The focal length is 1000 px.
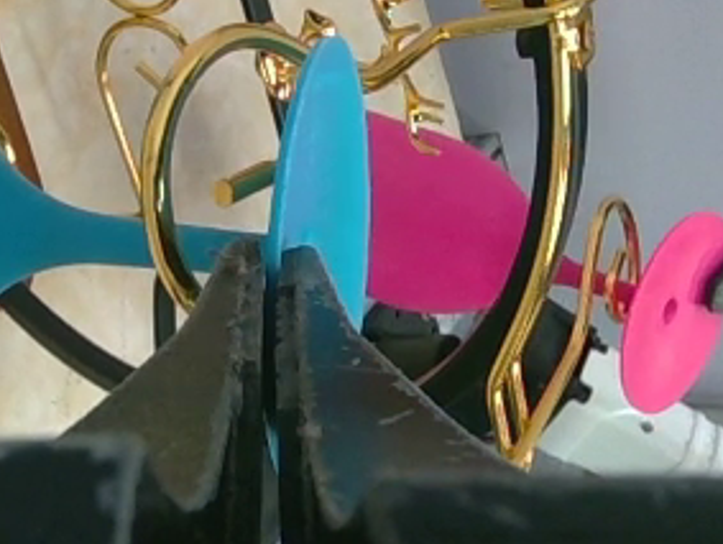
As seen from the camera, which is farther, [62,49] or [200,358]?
[62,49]

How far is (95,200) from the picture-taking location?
0.49 metres

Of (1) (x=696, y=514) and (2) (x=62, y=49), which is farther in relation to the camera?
(2) (x=62, y=49)

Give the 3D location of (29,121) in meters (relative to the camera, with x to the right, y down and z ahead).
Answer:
(-0.156, -0.070, 0.454)

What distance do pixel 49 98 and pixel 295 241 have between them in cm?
35.5

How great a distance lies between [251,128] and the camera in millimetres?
607

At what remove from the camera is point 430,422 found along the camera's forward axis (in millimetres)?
87

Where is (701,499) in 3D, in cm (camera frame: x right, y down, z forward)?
(1.1, 0.7, 3.5)

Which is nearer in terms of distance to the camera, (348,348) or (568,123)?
(348,348)

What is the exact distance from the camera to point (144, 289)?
52.3 centimetres

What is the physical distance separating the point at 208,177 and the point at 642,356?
11.22 inches

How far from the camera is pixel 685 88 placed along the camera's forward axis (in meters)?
0.82

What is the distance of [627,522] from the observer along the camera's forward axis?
1.37 inches

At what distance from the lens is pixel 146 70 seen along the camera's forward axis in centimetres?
52.1

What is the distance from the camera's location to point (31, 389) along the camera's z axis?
1.498ft

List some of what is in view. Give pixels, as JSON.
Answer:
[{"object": "gold ring", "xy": [177, 98]}]

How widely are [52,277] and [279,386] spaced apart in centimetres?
39.4

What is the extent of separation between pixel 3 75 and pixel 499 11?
0.28 metres
